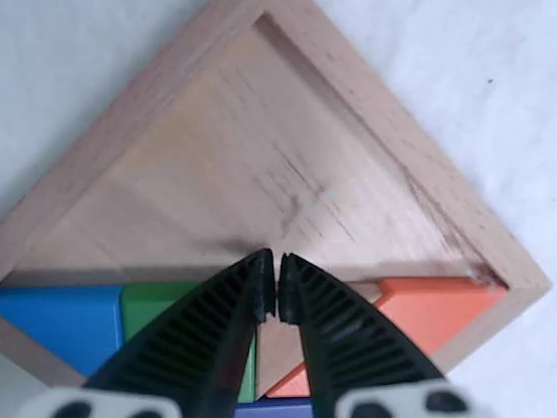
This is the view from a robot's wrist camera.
| direct distance the square wooden tray at pixel <385, 121>–pixel <128, 161> | 63 mm |
| camera depth of the square wooden tray at pixel <385, 121> | 108 mm |
| dist pixel <277, 140> to pixel <72, 11> | 54 mm |
| range to pixel <277, 140> | 112 mm |
| straight-line distance pixel <399, 373> to pixel <136, 244> | 71 mm |
